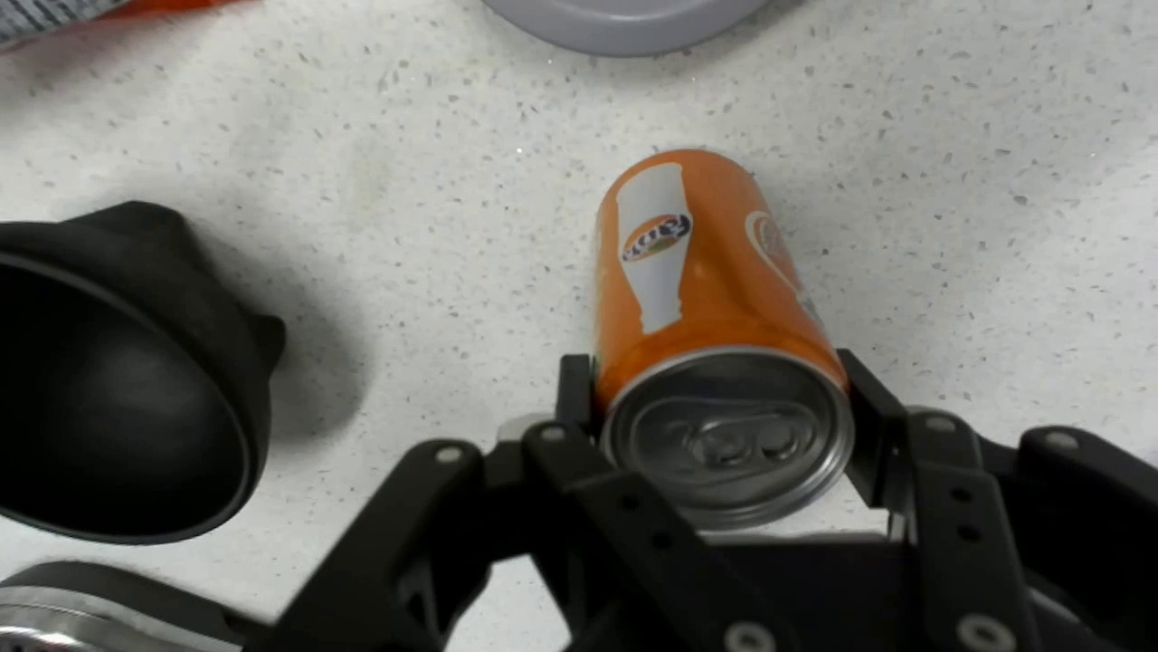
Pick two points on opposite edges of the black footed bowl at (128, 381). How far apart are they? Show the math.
Physical size ≈ 12.0 cm
Opposite edges: (142, 202), (142, 544)
Apparent size = 544 - 202 = 342 px
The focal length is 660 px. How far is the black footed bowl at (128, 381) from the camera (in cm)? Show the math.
Depth = focal length × physical size / apparent size = 660 × 12.0 / 342 = 23.2 cm
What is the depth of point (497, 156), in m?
0.213
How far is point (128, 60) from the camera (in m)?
0.200
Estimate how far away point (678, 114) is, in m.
0.204
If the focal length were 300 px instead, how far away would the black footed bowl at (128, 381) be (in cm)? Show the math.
Depth = focal length × physical size / apparent size = 300 × 12.0 / 342 = 10.5 cm
